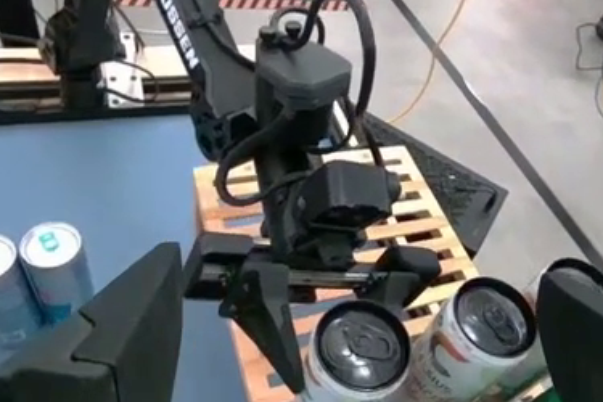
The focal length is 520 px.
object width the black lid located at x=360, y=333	55 mm
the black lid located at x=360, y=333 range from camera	318 mm
